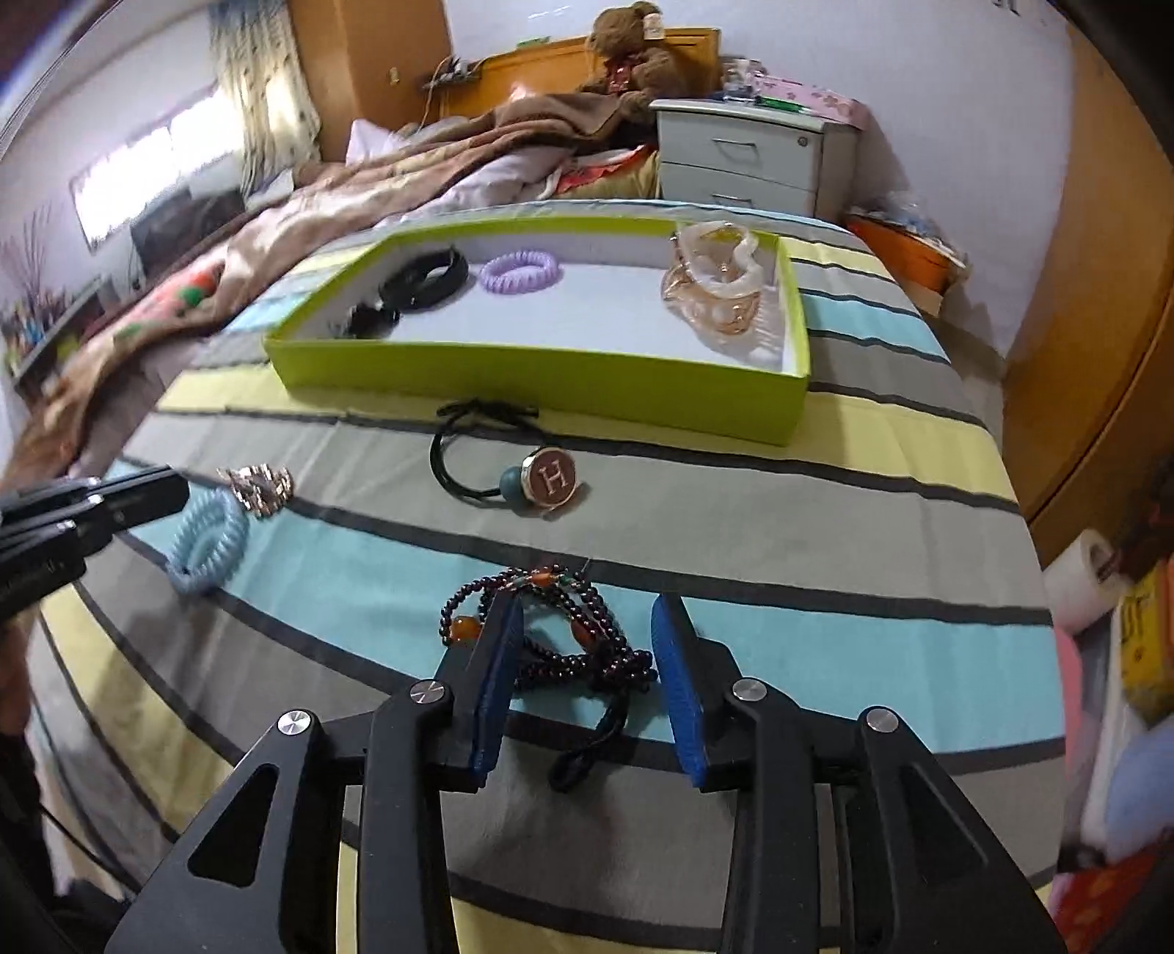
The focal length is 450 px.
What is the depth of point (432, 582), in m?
0.14
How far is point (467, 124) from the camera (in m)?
0.99
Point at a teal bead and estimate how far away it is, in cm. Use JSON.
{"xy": [511, 478], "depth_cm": 14.9}
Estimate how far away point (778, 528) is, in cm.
13.9
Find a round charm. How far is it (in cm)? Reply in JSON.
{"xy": [548, 472], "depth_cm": 14.9}
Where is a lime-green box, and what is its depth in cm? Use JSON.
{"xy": [650, 389], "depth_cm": 15.6}
